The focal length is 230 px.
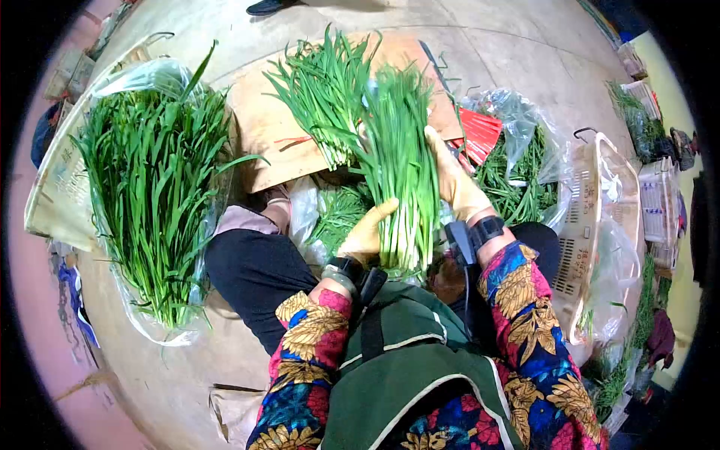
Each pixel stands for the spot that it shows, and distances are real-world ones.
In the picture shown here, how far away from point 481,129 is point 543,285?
458mm

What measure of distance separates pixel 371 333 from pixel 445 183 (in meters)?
0.273

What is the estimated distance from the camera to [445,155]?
1.163 feet

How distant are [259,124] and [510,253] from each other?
0.630m

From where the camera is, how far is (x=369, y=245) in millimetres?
409

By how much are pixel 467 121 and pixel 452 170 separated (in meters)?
0.305

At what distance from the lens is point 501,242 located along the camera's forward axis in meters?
0.297

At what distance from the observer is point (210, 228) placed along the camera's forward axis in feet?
1.135

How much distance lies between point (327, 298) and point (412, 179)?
0.798 feet

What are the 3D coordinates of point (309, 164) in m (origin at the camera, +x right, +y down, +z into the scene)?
(-0.119, -0.161, 0.533)

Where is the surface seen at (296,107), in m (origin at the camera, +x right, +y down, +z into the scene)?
(-0.159, -0.314, 0.511)

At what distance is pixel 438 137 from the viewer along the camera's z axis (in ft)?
1.191

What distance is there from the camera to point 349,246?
1.331 feet

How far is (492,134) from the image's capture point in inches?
20.16

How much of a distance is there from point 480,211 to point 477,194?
0.092 feet

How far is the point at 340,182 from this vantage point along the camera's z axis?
717mm

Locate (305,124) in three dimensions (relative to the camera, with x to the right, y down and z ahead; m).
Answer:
(-0.130, -0.261, 0.512)

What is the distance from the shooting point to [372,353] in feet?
0.945

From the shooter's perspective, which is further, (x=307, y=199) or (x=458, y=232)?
(x=307, y=199)
